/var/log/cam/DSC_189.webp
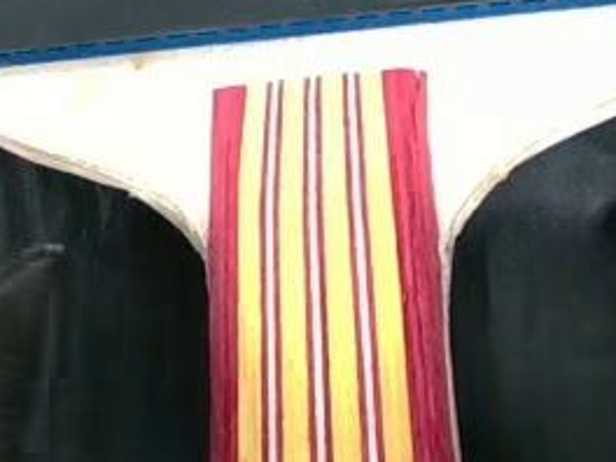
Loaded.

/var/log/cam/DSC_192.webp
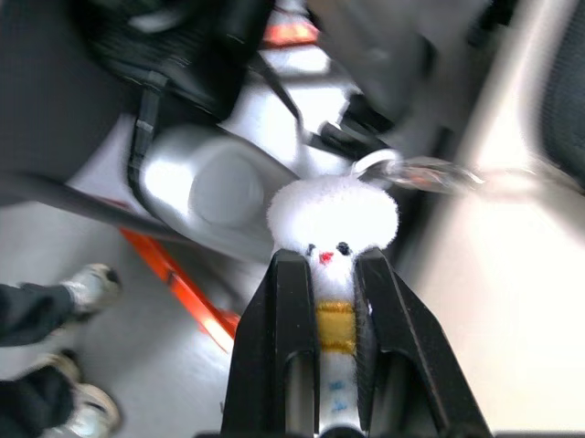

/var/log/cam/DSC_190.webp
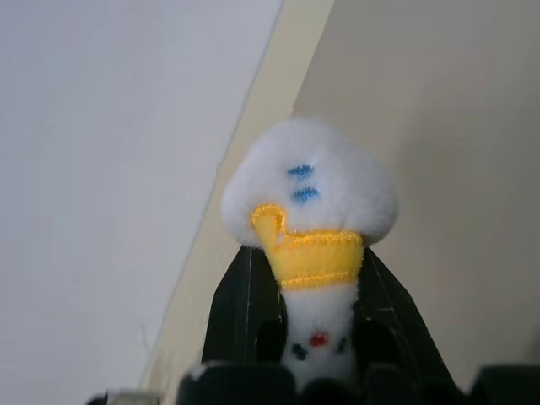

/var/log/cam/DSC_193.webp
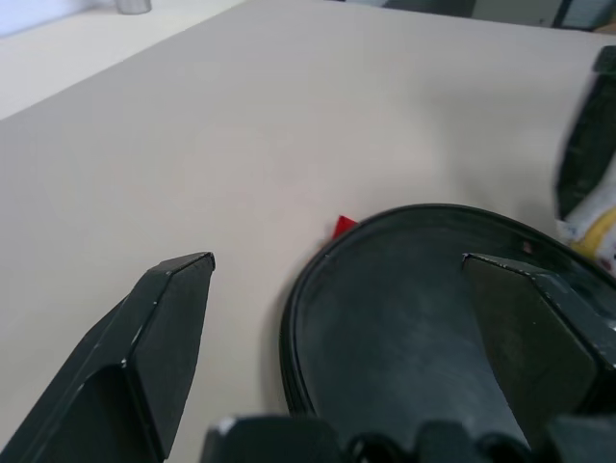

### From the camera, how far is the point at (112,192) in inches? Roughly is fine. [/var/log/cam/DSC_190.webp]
roughly 19 in

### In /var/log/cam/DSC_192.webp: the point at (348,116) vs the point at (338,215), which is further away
the point at (348,116)

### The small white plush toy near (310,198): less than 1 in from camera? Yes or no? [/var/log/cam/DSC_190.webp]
no

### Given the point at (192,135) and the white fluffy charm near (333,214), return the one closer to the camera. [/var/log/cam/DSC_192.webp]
the white fluffy charm near (333,214)

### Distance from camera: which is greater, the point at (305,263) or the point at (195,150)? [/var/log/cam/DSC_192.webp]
the point at (195,150)

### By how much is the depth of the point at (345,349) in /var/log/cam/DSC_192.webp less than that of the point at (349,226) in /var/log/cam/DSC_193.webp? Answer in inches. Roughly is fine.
6 in

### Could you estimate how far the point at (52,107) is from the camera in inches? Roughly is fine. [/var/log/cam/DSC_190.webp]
roughly 17 in

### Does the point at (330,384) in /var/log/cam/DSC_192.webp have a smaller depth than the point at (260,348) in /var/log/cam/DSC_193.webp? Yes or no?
yes

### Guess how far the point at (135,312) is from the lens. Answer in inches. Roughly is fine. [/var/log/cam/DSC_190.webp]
roughly 21 in

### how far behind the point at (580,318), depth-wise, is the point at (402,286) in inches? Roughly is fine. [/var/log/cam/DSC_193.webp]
roughly 5 in

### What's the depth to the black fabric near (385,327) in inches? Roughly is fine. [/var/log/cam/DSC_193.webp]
roughly 7 in

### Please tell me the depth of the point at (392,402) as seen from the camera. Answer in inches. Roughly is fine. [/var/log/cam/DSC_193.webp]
roughly 6 in

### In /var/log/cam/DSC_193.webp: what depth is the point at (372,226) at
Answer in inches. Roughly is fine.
roughly 9 in

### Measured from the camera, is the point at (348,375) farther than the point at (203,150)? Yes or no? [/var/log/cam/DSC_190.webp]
no

